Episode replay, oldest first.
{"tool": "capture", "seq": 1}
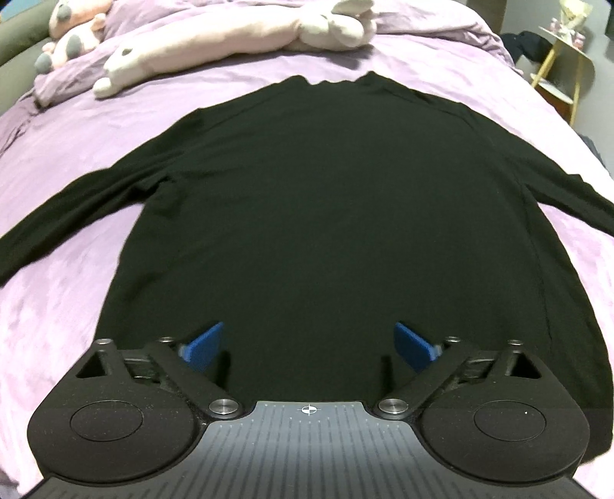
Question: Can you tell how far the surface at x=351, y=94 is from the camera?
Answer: Roughly 0.359m

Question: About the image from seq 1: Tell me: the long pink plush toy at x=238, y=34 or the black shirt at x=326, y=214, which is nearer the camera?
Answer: The black shirt

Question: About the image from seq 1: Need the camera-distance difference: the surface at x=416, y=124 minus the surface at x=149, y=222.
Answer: Roughly 0.087m

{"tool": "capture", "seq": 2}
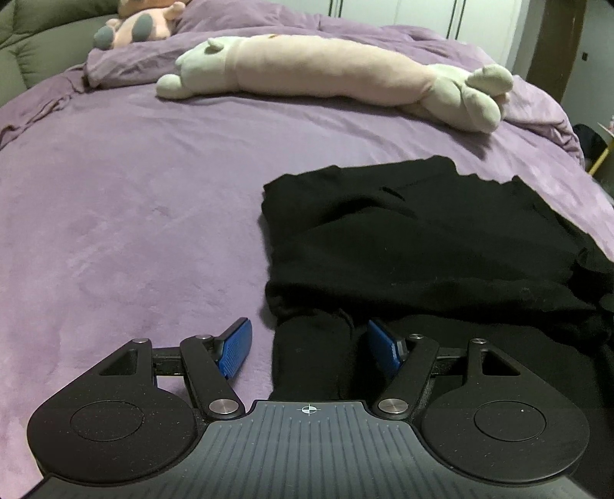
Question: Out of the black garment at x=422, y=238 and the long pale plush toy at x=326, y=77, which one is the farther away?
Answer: The long pale plush toy

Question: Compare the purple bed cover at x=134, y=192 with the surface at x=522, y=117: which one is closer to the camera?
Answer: The purple bed cover at x=134, y=192

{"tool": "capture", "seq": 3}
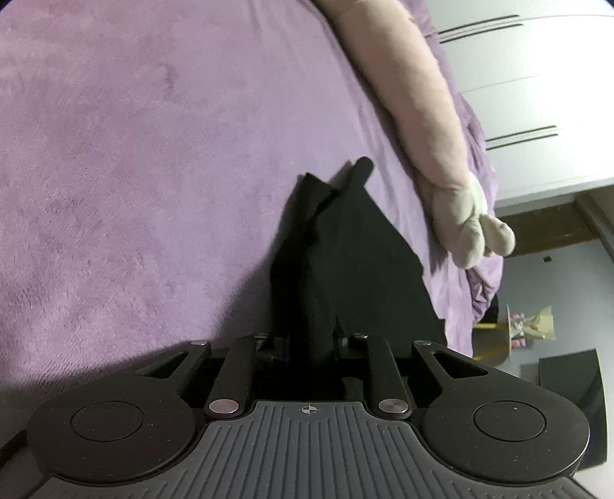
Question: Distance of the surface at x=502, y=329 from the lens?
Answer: Roughly 1.851m

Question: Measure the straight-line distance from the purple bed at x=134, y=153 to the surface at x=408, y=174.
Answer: Roughly 0.438m

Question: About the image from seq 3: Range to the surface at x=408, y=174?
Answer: Roughly 0.450m

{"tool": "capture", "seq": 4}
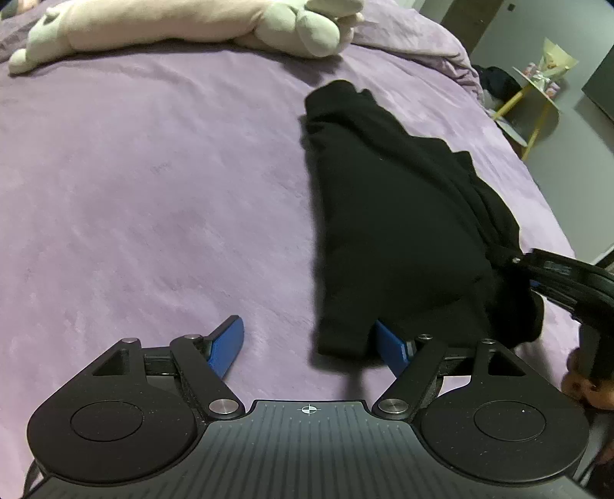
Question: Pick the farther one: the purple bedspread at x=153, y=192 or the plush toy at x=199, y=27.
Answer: The plush toy

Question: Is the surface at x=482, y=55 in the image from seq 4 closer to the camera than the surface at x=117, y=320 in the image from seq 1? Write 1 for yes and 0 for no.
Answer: 0

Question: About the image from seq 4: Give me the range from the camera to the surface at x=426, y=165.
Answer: Roughly 0.220m

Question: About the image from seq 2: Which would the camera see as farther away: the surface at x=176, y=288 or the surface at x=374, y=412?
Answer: The surface at x=176, y=288

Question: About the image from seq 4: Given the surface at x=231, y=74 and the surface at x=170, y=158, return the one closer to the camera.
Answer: The surface at x=170, y=158

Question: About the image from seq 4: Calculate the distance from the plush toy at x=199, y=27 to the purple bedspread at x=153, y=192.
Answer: Roughly 0.338m

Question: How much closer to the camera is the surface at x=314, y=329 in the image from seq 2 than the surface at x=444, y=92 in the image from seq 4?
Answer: 0.411m

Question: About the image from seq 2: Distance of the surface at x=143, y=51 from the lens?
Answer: Roughly 0.507m

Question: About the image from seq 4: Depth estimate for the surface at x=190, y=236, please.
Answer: Roughly 0.181m

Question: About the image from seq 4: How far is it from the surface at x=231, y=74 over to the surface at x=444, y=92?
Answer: Roughly 0.512m

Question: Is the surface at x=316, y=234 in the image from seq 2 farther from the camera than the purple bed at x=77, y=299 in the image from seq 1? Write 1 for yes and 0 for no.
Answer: 0

